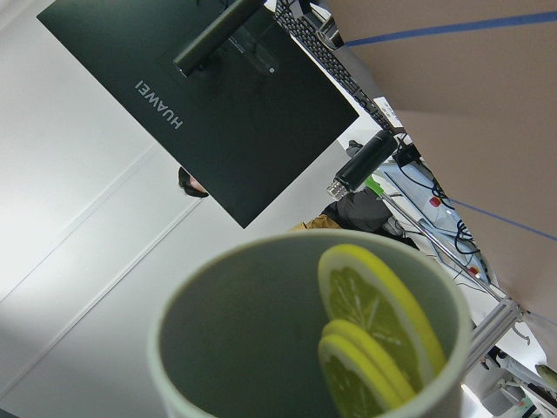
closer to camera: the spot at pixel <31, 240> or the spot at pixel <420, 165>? The spot at pixel <420, 165>
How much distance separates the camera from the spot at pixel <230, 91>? About 0.744 metres
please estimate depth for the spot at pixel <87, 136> About 2.311 metres
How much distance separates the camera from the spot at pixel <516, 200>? About 0.651 metres
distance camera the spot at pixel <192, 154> About 0.736 metres
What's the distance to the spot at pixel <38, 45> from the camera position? About 2.152 metres
